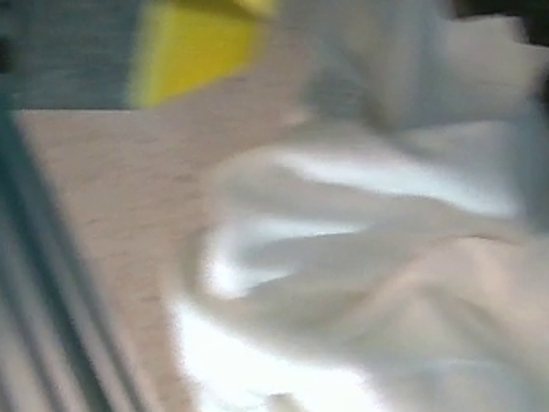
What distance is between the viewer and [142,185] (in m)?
0.327

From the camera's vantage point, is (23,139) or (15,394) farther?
(23,139)

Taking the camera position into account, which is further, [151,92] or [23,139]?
[23,139]

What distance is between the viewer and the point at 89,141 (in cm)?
34.7

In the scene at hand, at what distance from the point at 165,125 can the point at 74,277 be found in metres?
0.091

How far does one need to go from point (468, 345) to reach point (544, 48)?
0.356ft

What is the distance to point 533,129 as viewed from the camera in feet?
0.622

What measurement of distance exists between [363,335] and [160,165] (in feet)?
0.535

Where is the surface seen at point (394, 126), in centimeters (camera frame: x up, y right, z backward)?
(3.3, 5.0, -26.4)

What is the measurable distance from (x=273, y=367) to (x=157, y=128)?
0.570 ft

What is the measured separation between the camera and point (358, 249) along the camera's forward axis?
0.202 m

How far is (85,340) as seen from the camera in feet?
1.060

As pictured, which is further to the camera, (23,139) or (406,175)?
(23,139)

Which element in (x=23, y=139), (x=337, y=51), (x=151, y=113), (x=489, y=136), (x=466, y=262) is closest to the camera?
(x=489, y=136)

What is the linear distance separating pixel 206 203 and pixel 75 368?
106 millimetres

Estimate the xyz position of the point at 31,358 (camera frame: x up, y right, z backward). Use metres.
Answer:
(-0.079, -0.125, -0.336)

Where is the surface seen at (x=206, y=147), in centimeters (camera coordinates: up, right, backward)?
(2.8, -3.2, -31.4)

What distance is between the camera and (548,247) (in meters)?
0.185

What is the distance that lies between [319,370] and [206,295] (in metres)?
0.043

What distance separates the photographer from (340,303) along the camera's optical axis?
0.209 meters

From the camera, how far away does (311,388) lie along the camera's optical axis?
0.619ft

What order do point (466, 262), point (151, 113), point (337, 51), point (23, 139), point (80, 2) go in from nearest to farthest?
point (80, 2) → point (466, 262) → point (337, 51) → point (151, 113) → point (23, 139)

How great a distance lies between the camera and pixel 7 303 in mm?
351
